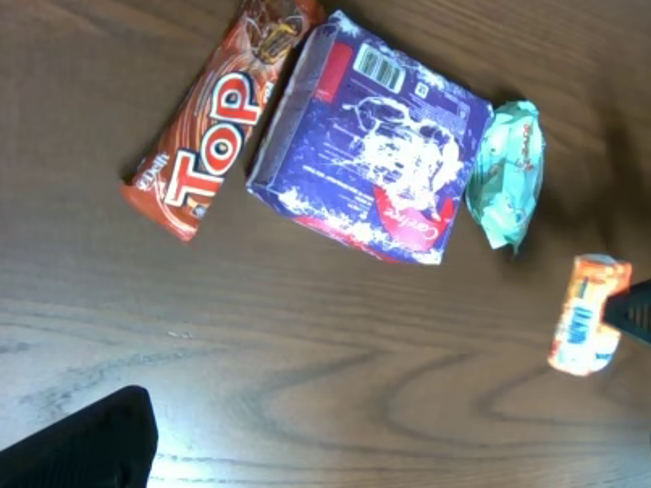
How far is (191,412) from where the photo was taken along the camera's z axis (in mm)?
353

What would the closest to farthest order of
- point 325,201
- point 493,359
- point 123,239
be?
point 325,201, point 123,239, point 493,359

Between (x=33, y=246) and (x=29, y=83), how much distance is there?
0.090 metres

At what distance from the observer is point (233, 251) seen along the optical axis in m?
0.354

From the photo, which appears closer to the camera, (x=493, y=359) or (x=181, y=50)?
(x=181, y=50)

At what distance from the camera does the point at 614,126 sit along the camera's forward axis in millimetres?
453

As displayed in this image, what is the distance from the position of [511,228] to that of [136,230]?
25.2cm

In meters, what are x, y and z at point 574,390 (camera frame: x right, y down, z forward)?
(0.228, 0.135, 0.456)

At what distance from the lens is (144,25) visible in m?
0.328

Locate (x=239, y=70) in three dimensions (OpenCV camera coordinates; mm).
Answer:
(-51, -107, 330)

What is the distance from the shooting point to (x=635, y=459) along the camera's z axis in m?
0.488

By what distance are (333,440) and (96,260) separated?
200 millimetres

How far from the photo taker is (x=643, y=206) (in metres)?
0.471

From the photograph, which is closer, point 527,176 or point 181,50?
point 181,50

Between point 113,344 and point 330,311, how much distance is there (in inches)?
5.36

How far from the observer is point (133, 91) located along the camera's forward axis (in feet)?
1.078

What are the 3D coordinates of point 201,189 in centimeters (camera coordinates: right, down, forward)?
(-7.2, -3.2, 32.4)

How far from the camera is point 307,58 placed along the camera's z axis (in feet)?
1.046

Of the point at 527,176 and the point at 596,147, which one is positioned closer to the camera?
the point at 527,176

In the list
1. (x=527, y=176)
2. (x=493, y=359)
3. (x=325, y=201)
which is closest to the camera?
(x=325, y=201)

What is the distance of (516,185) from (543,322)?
142mm

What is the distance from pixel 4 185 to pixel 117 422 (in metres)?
0.269

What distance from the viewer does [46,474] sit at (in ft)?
0.249
